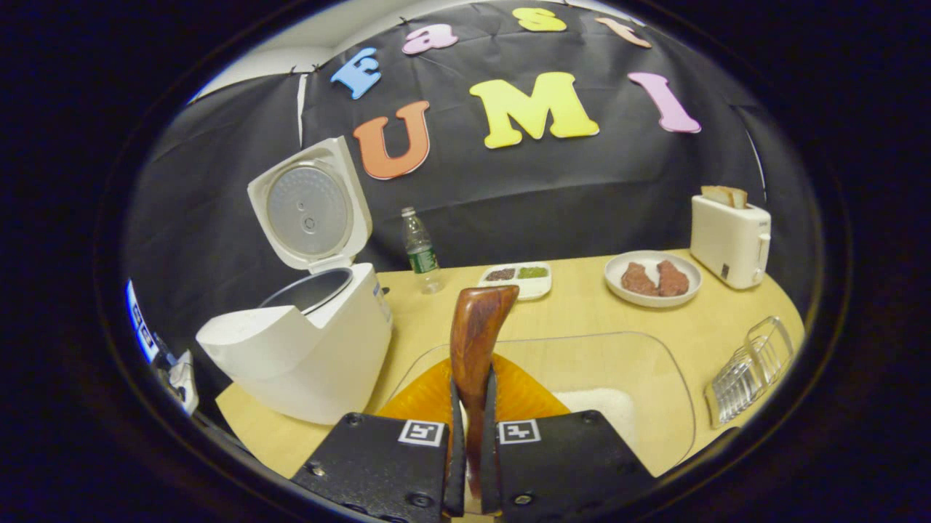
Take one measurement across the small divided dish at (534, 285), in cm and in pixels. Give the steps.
Actual span ≈ 16.2 cm
Opposite edges: (478, 284), (551, 279)
Apparent span = √((551 - 478)² + (284 - 279)²) = 73 px
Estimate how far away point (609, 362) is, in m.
0.234
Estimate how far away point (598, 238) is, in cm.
63.8
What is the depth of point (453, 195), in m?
0.732
